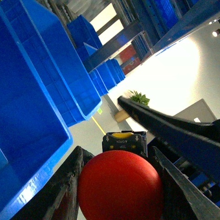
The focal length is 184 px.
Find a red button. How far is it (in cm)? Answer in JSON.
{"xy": [119, 187], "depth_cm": 7.4}
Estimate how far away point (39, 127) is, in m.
0.365
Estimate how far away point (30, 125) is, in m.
0.365
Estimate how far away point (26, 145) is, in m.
0.376
